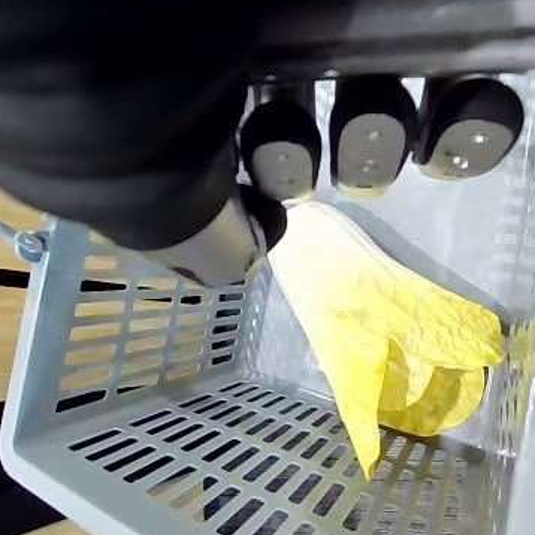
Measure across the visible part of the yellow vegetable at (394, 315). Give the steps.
Actual size ≈ 15.3 cm
Edge pixels: (353, 223), (446, 428)
Size in pixels = sqrt((446 - 353)^2 + (428 - 223)^2) = 225 px
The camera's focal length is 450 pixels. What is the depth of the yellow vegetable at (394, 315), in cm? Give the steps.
Distance from the camera = focal length * actual size / size in pixels = 450 * 15.3 / 225 = 30.6 cm
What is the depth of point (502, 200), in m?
0.304
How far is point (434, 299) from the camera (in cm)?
31.4
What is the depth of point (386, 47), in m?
0.059
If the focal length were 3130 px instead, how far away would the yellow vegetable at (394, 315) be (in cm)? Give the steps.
Distance from the camera = focal length * actual size / size in pixels = 3130 * 15.3 / 225 = 212.8 cm
